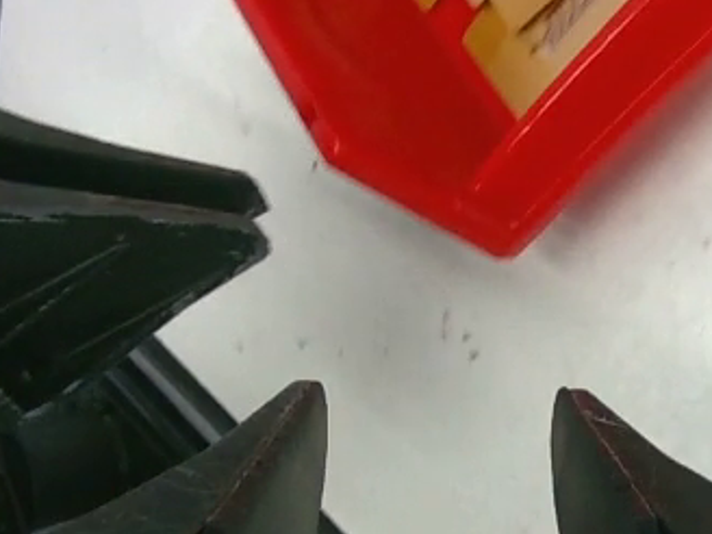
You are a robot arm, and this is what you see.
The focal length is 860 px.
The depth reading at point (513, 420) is 0.306 metres.
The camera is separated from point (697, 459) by 0.252 metres.
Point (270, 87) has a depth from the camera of 0.395 metres.
